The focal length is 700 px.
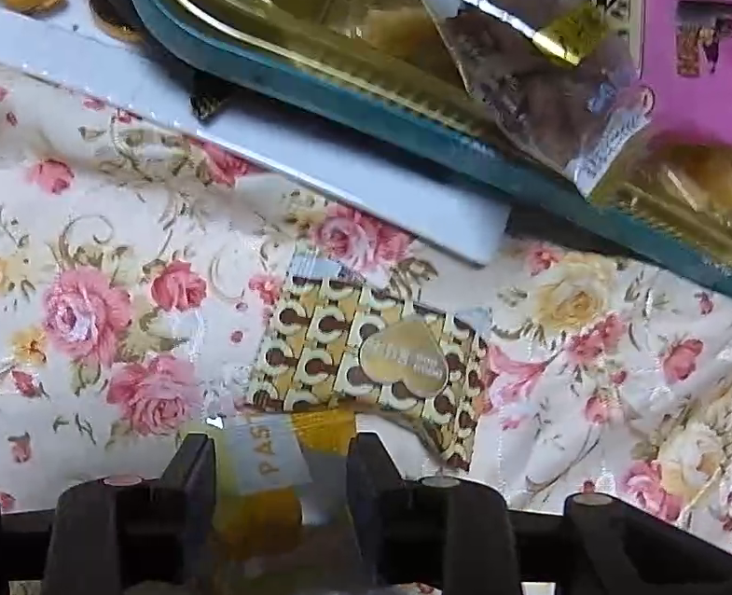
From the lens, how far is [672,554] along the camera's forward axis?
0.08 m

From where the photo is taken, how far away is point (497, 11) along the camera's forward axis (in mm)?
161

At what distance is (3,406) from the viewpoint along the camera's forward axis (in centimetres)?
18.2

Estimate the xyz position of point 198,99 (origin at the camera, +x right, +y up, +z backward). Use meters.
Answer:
(-0.049, 0.059, -0.196)

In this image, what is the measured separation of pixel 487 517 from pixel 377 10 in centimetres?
15.2

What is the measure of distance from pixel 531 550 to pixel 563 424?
125mm

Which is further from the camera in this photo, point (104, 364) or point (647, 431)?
point (647, 431)

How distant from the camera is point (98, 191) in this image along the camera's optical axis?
0.672 feet

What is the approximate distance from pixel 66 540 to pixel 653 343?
19.6 cm

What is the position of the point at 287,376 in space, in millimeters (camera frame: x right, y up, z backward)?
(-23, -23, -201)

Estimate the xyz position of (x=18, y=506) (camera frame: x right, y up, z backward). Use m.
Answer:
(-0.099, -0.061, -0.176)

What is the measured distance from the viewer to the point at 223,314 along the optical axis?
206 millimetres

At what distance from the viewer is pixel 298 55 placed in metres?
0.18

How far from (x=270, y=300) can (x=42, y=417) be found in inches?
3.05

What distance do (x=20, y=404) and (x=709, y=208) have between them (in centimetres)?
24.5

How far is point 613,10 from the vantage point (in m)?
0.19

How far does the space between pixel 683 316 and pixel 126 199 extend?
7.42 inches

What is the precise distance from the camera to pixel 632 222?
21.1cm

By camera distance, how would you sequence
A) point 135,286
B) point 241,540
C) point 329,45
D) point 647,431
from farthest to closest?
point 647,431 > point 135,286 > point 329,45 > point 241,540

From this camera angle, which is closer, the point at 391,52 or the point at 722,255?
the point at 391,52

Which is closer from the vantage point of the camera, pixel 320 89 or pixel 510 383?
pixel 320 89

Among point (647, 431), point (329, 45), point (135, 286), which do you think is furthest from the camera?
point (647, 431)

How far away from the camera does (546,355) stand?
22.4 centimetres
